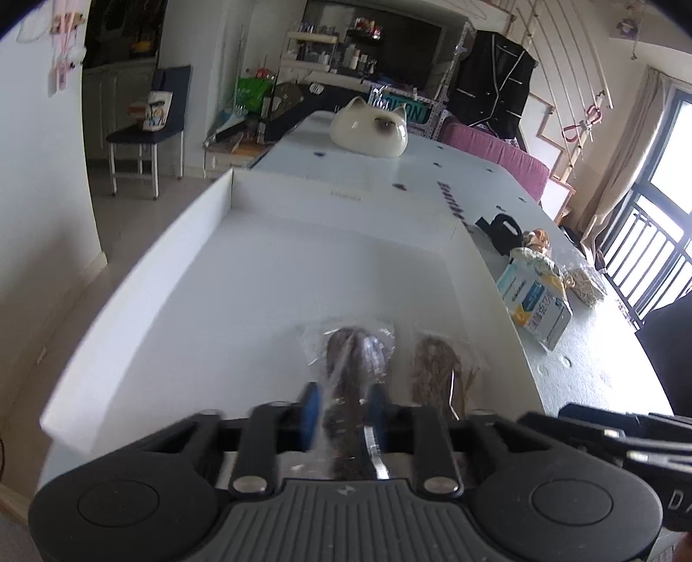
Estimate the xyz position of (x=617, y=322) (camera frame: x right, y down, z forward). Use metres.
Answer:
(0.474, 0.010, 0.412)

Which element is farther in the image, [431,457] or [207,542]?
[431,457]

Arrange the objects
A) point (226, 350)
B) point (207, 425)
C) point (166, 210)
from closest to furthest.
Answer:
point (207, 425) < point (226, 350) < point (166, 210)

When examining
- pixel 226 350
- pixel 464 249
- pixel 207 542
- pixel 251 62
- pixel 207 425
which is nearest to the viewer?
pixel 207 542

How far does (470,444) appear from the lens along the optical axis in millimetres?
84

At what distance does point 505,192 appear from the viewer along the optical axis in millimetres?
738

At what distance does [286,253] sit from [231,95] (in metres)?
2.286

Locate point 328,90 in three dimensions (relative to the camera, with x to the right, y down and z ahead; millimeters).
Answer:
(-99, -1384, 1628)

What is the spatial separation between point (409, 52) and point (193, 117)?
1.517m

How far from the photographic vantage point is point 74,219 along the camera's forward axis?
2.992ft

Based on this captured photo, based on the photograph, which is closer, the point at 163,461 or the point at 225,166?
the point at 163,461

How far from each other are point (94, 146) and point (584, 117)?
3607mm

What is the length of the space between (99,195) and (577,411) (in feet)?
8.130

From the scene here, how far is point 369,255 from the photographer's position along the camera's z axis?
1.097 ft

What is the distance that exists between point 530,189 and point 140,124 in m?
2.433

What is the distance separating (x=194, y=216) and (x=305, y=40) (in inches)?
80.21

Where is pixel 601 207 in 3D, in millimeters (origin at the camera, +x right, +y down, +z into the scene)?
(2262, -959, 2060)

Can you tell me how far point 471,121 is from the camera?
1573 millimetres

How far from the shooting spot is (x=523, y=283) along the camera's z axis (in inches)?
12.74

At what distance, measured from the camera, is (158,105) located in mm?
1260

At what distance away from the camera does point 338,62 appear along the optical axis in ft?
5.038

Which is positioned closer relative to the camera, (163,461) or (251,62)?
(163,461)

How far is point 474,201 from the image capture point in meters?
0.586
